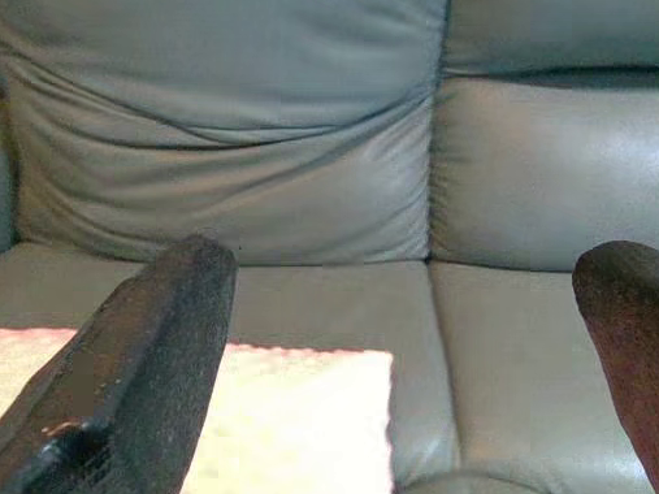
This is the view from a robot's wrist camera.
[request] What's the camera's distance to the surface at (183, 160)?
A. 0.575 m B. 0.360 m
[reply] A
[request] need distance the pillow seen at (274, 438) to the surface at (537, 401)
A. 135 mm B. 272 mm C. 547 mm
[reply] B
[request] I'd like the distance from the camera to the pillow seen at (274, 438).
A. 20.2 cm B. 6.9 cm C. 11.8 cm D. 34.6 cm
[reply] D
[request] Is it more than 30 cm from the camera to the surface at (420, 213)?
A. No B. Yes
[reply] B
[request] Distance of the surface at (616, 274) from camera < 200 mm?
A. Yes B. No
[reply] A
